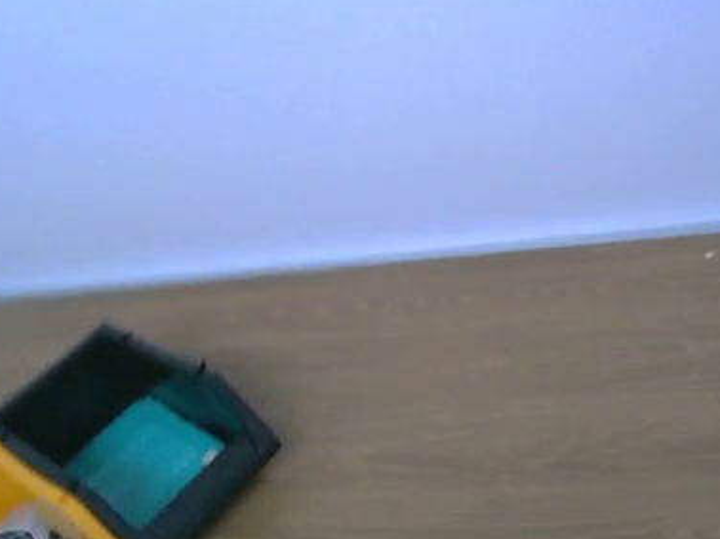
depth of the point at (469, 511)
Answer in centimeters. Round it. Number only.
47

Check whether the distance from the camera to the point at (488, 458) is below 30cm.
No

When you look at this picture and think about how far things are from the camera, which would you say is nearer, the point at (667, 168) or the point at (661, 488)?
point at (661, 488)

distance camera the point at (338, 273)
Answer in centimeters. Round it. Number only.
70

Need depth of the point at (612, 185) from the camera. Answer in centimeters. Round it. Number only.
64

In this picture, how far from the camera is the point at (210, 39)? Answer in centimeters. Round it. Number only.
61

